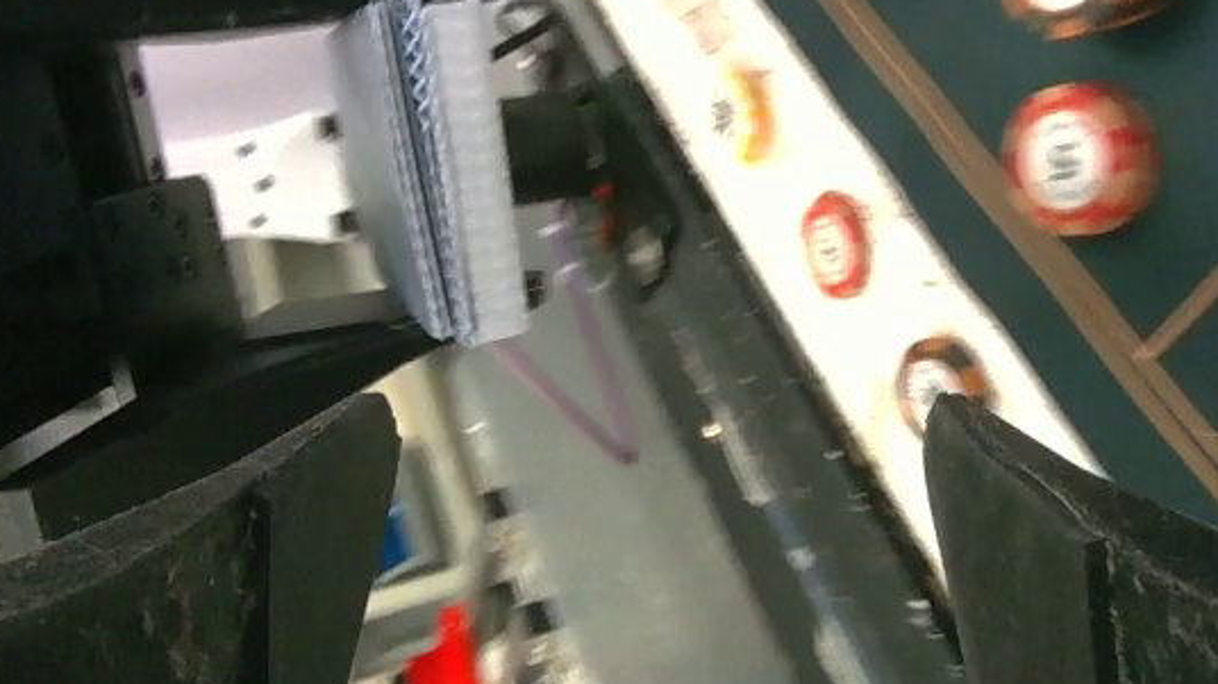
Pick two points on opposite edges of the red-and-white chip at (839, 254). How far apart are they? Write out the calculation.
Real size ≈ 4.1 cm
Endpoints: (825, 192), (849, 296)
Apparent size = √((849 − 825)² + (296 − 192)²) = 107 px
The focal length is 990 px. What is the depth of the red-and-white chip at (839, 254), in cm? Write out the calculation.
Distance = focal length × real size / apparent size = 990 × 4.1 / 107 = 37.9 cm
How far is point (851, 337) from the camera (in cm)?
38.5
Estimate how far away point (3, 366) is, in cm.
18.0
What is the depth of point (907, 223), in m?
0.342
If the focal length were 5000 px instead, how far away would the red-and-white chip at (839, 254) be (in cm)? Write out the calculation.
Distance = focal length × real size / apparent size = 5000 × 4.1 / 107 = 191.6 cm
